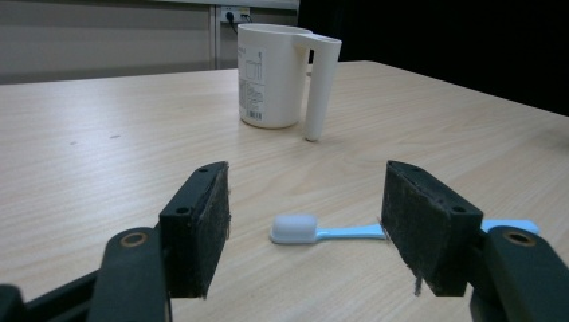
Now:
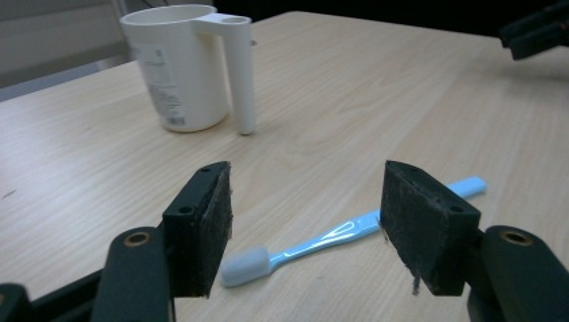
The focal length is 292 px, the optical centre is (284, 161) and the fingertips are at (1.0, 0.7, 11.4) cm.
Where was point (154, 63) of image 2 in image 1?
[253, 62]
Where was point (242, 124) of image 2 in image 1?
[309, 130]
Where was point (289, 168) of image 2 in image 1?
[344, 173]
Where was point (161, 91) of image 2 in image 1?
[251, 87]
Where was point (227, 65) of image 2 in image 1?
[312, 75]
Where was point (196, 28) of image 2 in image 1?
[295, 42]
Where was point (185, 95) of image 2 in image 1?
[269, 95]
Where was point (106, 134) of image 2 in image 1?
[192, 115]
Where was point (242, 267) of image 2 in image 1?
[292, 227]
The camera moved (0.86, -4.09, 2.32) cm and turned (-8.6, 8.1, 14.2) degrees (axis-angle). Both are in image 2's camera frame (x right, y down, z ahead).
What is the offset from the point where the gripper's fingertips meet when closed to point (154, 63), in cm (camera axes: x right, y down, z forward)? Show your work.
Same point in image 1: (253, 62)
Lens distortion: small
Without the rotation = (253, 62) rotated by (8.6, -8.1, -14.2) degrees = (175, 24)
Parallax in y = 24 - 63 = -39 px
Pixels from centre = 24 - 161 = -137 px
Depth = (focal length * move down - pixels from centre * move ahead) / parallax = (292 * (-4.09) - (-137) * 2.32) / (-39) = (-1194.28 - (-317.84)) / (-39) = -876.44 / (-39) = 22.5 cm
Right of the camera = (x - centre x) * depth / focal length = (154 - 284) * 22.5 / 292 = -10.0 cm
Down from the camera = (y - centre y) * depth / focal length = (63 - 161) * 22.5 / 292 = -7.6 cm
From the fingertips = (right, down, depth) - fingertips = (-10.0, -7.6, 22.5) - (1.0, 0.7, 11.4) = (-11.0, -8.3, 11.1) cm
Between the fingers? no
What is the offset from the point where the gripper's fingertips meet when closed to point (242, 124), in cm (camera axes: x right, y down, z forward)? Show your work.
Same point in image 1: (309, 130)
Lens distortion: small
Without the rotation = (309, 130) rotated by (8.6, -8.1, -14.2) degrees = (254, 85)
Parallax in y = 85 - 124 = -39 px
Pixels from centre = 85 - 161 = -76 px
Depth = (focal length * move down - pixels from centre * move ahead) / parallax = (292 * (-4.09) - (-76) * 2.32) / (-39) = (-1194.28 - (-176.32)) / (-39) = -1017.96 / (-39) = 26.1 cm
Right of the camera = (x - centre x) * depth / focal length = (242 - 284) * 26.1 / 292 = -3.8 cm
Down from the camera = (y - centre y) * depth / focal length = (124 - 161) * 26.1 / 292 = -3.3 cm
From the fingertips = (right, down, depth) - fingertips = (-3.8, -3.3, 26.1) - (1.0, 0.7, 11.4) = (-4.8, -4.0, 14.7) cm
Between the fingers? no
